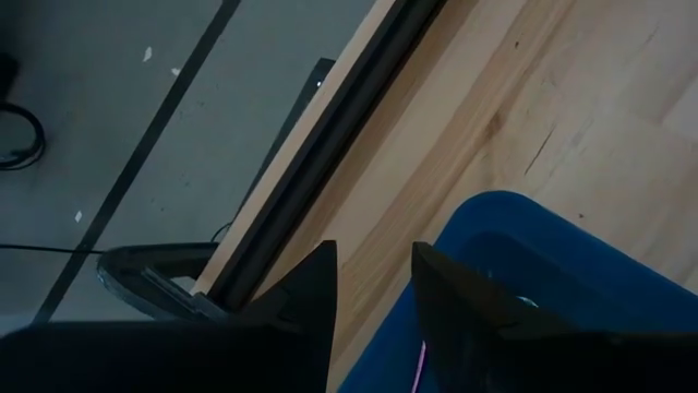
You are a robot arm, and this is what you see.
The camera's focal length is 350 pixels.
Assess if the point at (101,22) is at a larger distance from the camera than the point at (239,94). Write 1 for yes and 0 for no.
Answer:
1
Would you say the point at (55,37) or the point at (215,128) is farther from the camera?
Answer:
The point at (55,37).
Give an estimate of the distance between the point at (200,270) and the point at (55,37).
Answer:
1.92 m.
